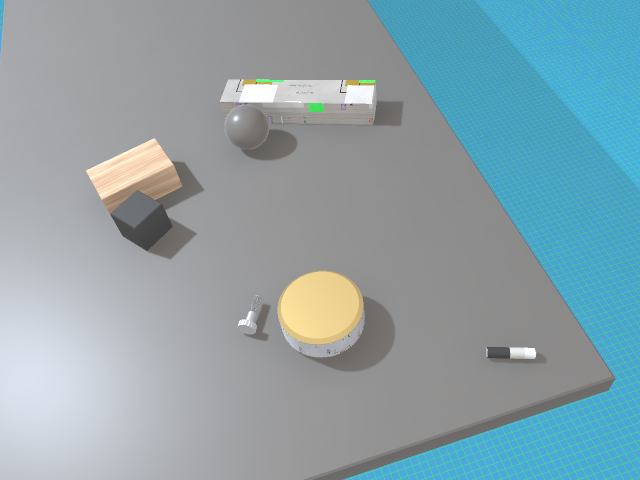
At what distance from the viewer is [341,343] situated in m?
0.591

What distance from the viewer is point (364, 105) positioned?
783 millimetres

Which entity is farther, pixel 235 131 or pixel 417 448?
pixel 235 131

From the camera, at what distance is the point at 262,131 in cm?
77.2

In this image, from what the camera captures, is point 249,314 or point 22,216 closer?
point 249,314

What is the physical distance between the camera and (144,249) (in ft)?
2.350

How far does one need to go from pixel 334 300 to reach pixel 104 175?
33.6 centimetres

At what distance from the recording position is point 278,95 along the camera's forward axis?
80.8 centimetres

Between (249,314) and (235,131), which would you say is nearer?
(249,314)

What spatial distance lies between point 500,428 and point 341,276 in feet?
3.029

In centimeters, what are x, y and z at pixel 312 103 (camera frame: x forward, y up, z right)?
(79.3, 17.5, -1.0)

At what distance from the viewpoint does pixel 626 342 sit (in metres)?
1.466

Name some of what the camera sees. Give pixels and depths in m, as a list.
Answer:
- can [321, 313]: 0.598 m
- ball [246, 127]: 0.761 m

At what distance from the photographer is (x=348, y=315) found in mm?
594

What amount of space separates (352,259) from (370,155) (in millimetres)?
162

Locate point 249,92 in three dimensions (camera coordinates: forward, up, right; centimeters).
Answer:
(81.8, 19.5, -9.3)

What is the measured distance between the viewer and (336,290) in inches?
24.13

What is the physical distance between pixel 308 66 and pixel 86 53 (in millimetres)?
366
